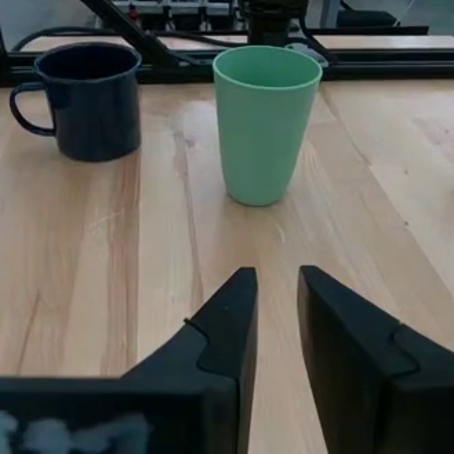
Work out how long the green cup is. I need it in cm. Number only.
13.7

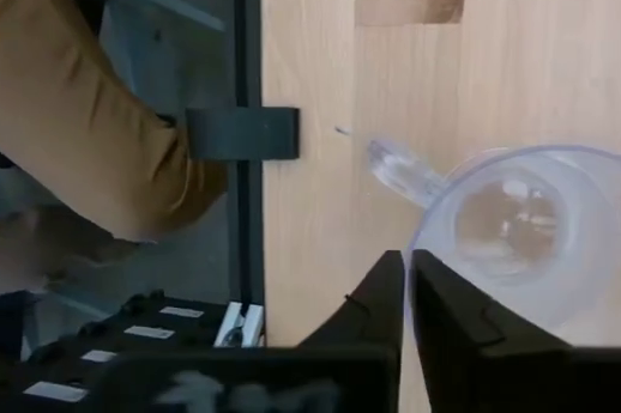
Work out how long the handle is. I need it in cm. Number only.
3.9

